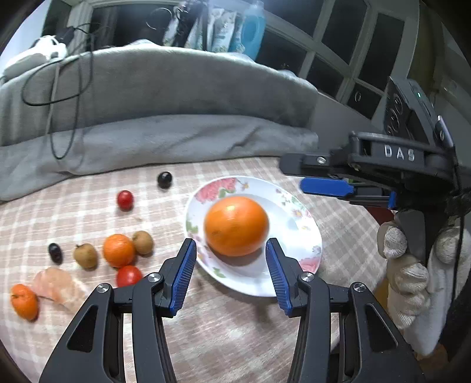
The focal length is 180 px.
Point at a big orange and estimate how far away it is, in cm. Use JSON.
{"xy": [236, 226], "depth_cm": 16.3}
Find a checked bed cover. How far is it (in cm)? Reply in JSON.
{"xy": [88, 212], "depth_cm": 19.0}
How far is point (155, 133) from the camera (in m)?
0.270
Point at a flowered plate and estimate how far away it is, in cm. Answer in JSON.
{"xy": [306, 242], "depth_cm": 22.0}
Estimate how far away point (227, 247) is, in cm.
16.5
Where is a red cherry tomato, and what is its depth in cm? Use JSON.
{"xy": [125, 199], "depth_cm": 20.6}
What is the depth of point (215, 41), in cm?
51.7
